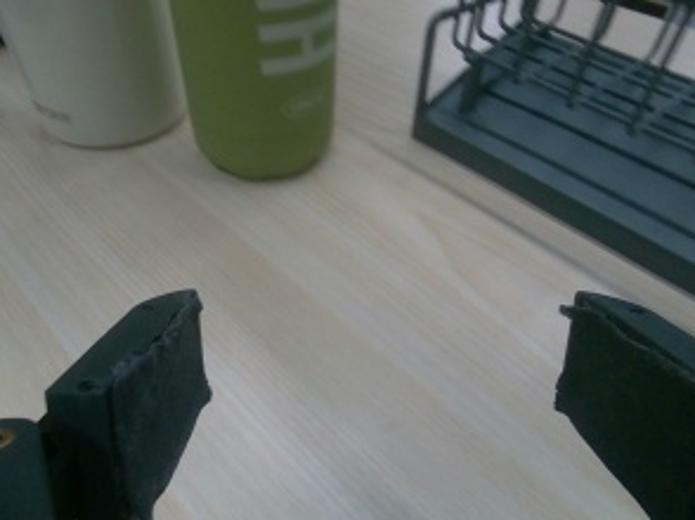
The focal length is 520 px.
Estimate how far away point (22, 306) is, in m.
0.196
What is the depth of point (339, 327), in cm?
19.3
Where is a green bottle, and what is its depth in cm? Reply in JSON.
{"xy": [256, 43], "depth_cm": 19.9}
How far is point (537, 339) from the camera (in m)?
0.192
